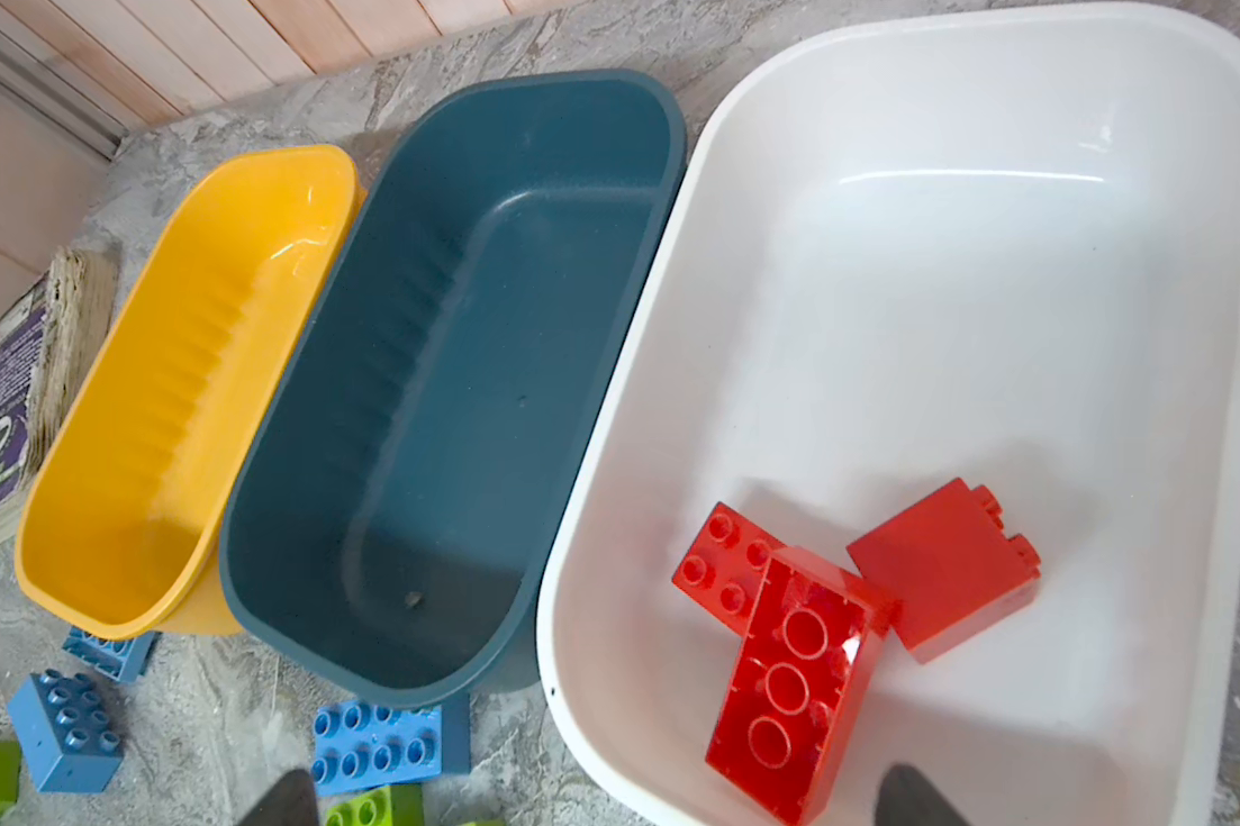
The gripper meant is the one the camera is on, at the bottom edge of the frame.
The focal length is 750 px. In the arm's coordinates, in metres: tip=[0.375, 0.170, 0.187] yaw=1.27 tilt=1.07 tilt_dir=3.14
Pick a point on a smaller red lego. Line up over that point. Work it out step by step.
Smaller red lego: pixel (942, 553)
Going straight down, the gripper lands at: (846, 823)
Error right in the image ≈ 0.041 m
Error up in the image ≈ 0.062 m
Image right, in the arm's axes = (cos(yaw), sin(yaw)) = (cos(1.27), sin(1.27)) = (0.296, 0.955)
Image up, in the arm's axes = (-sin(yaw), cos(yaw)) = (-0.955, 0.296)
Move = error right × image right + error up × image up = 0.041 × (0.296, 0.955) + 0.062 × (-0.955, 0.296) = (-0.047, 0.058) m
New position = tip + move = (0.375, 0.170) + (-0.047, 0.058) = (0.328, 0.228) m
Length of the move = √((-0.047)² + 0.058²) = 0.075 m
Lined up before moving (within 0.02 m)? 0.075 ≥ 0.02, so no
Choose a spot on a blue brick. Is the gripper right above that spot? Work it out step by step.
Blue brick: pixel (380, 745)
Going straight down, the gripper lands at: (846, 823)
Error right in the image ≈ -0.168 m
Error up in the image ≈ 0.028 m
Image right, in the arm's axes = (cos(yaw), sin(yaw)) = (cos(1.27), sin(1.27)) = (0.296, 0.955)
Image up, in the arm's axes = (-sin(yaw), cos(yaw)) = (-0.955, 0.296)
Move = error right × image right + error up × image up = -0.168 × (0.296, 0.955) + 0.028 × (-0.955, 0.296) = (-0.076, -0.152) m
New position = tip + move = (0.375, 0.170) + (-0.076, -0.152) = (0.299, 0.018) m
Length of the move = √((-0.076)² + (-0.152)²) = 0.170 m
Lined up (within 0.02 m)? 0.170 ≥ 0.02, so no
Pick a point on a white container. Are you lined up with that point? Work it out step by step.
White container: pixel (965, 277)
Going straight down, the gripper lands at: (846, 823)
Error right in the image ≈ 0.069 m
Error up in the image ≈ 0.162 m
Image right, in the arm's axes = (cos(yaw), sin(yaw)) = (cos(1.27), sin(1.27)) = (0.296, 0.955)
Image up, in the arm's axes = (-sin(yaw), cos(yaw)) = (-0.955, 0.296)
Move = error right × image right + error up × image up = 0.069 × (0.296, 0.955) + 0.162 × (-0.955, 0.296) = (-0.134, 0.114) m
New position = tip + move = (0.375, 0.170) + (-0.134, 0.114) = (0.241, 0.284) m
Length of the move = √((-0.134)² + 0.114²) = 0.176 m
Lined up (within 0.02 m)? 0.176 ≥ 0.02, so no
